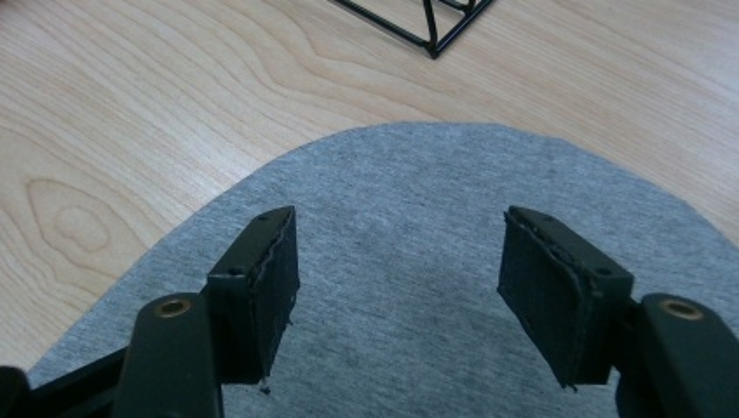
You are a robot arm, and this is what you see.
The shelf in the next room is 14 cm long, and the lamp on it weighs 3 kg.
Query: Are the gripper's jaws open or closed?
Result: Open
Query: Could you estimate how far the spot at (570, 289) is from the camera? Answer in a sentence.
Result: It's about 71 mm away.
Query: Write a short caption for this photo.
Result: Black gripper over grey fabric
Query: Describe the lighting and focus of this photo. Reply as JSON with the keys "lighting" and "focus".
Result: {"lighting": "bright and even", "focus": "slightly soft"}
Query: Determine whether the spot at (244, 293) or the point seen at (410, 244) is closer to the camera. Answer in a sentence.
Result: The spot at (244, 293) is nearer the lens.
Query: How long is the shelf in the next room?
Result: 14 cm
